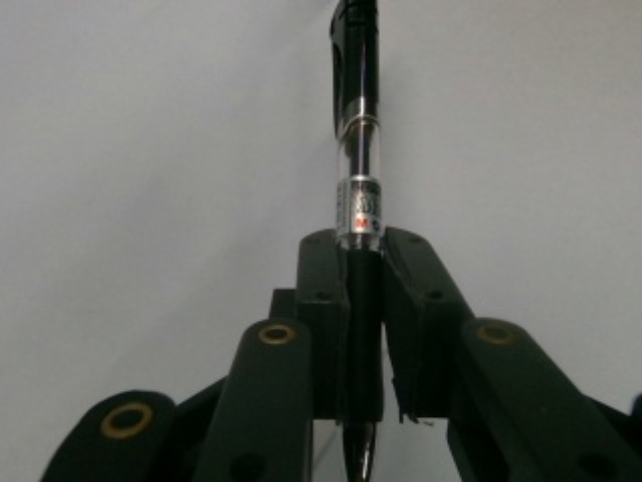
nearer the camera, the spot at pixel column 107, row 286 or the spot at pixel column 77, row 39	The spot at pixel column 107, row 286.
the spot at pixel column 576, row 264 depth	149 mm.
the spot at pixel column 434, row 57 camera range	187 mm.
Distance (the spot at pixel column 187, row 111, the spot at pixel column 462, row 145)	110 mm.
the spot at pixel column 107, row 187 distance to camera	162 mm.
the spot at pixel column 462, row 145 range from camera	169 mm.
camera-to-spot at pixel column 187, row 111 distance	176 mm.
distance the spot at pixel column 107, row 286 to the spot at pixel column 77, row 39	121 mm.
